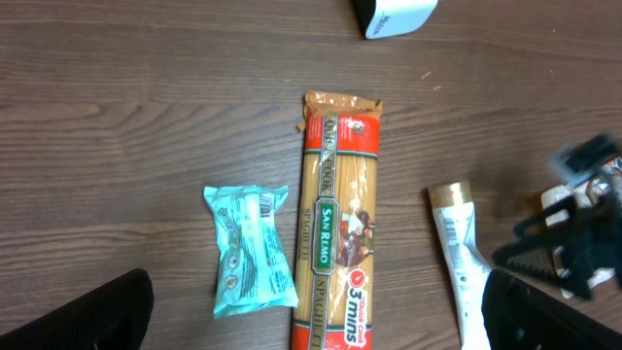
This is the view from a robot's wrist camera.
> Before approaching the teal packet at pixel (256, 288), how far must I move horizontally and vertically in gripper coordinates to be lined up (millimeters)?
54 mm left, then 159 mm down
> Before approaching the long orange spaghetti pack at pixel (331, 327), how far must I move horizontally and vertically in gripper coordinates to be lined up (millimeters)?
20 mm right, then 197 mm down
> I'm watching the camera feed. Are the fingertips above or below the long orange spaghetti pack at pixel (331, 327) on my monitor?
above
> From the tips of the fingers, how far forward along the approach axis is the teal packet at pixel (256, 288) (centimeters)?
15.5 cm
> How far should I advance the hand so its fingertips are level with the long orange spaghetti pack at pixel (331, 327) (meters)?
0.142 m
